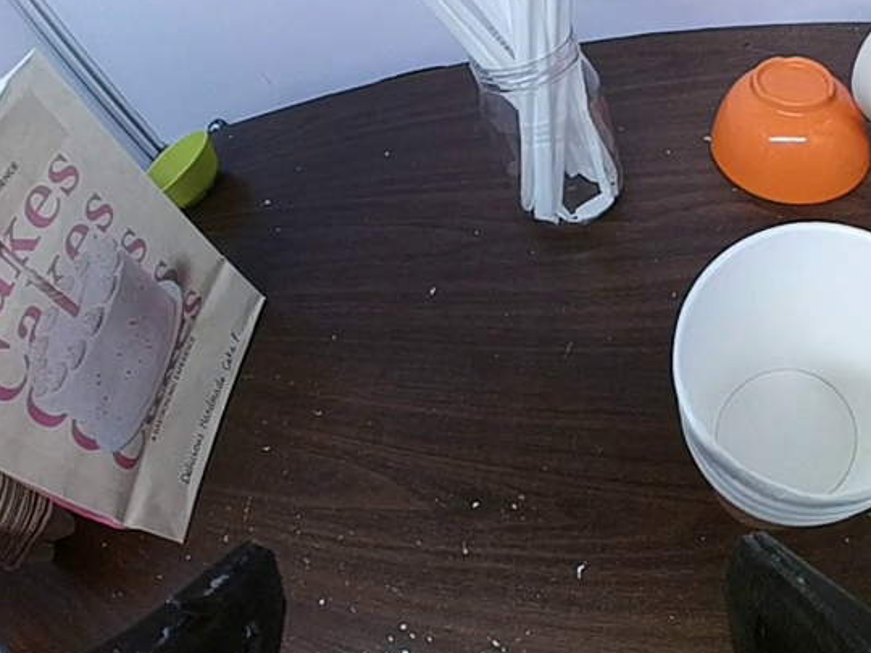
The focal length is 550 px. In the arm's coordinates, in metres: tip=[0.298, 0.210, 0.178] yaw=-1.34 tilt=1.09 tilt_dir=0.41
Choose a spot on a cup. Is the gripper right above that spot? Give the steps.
Cup: at (821, 345)
Going straight down, the gripper lands at: (623, 612)
Error right in the image: about 0.100 m
Error up in the image: about 0.081 m
Image right, in the arm's axes = (cos(yaw), sin(yaw)) = (cos(-1.34), sin(-1.34)) = (0.229, -0.973)
Image up, in the arm's axes = (-sin(yaw), cos(yaw)) = (0.973, 0.229)
Move = error right * image right + error up * image up = 0.100 * (0.229, -0.973) + 0.081 * (0.973, 0.229) = (0.102, -0.079) m
New position = tip + move = (0.298, 0.210) + (0.102, -0.079) = (0.400, 0.131) m
Distance to move = sqrt(0.102^2 + (-0.079)^2) = 0.129 m
Lined up (within 0.02 m)? 0.129 >= 0.02, so no
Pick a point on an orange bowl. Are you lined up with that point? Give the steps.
Orange bowl: at (789, 129)
Going straight down, the gripper lands at: (623, 612)
Error right in the image: about 0.147 m
Error up in the image: about 0.239 m
Image right, in the arm's axes = (cos(yaw), sin(yaw)) = (cos(-1.34), sin(-1.34)) = (0.229, -0.973)
Image up, in the arm's axes = (-sin(yaw), cos(yaw)) = (0.973, 0.229)
Move = error right * image right + error up * image up = 0.147 * (0.229, -0.973) + 0.239 * (0.973, 0.229) = (0.266, -0.088) m
New position = tip + move = (0.298, 0.210) + (0.266, -0.088) = (0.564, 0.122) m
Distance to move = sqrt(0.266^2 + (-0.088)^2) = 0.280 m
Lined up (within 0.02 m)? 0.280 >= 0.02, so no
